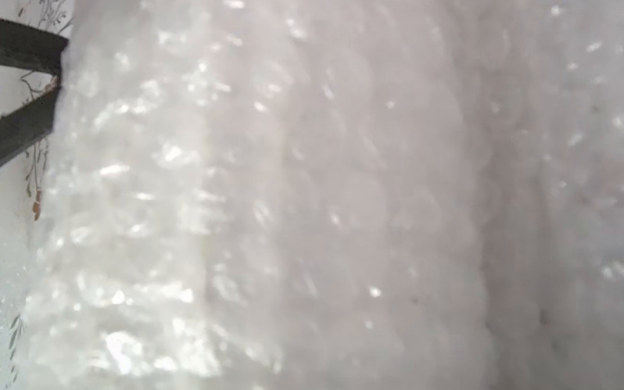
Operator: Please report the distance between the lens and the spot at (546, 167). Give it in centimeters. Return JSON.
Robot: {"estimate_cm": 12.9}
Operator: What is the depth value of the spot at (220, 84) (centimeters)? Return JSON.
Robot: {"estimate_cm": 7.3}
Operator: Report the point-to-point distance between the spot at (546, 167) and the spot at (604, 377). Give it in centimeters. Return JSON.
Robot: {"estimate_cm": 4.3}
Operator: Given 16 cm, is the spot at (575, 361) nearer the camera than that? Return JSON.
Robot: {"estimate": true}
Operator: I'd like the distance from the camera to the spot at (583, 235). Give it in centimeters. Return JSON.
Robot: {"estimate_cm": 12.1}
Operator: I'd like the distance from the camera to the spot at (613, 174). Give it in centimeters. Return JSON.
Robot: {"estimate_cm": 12.1}
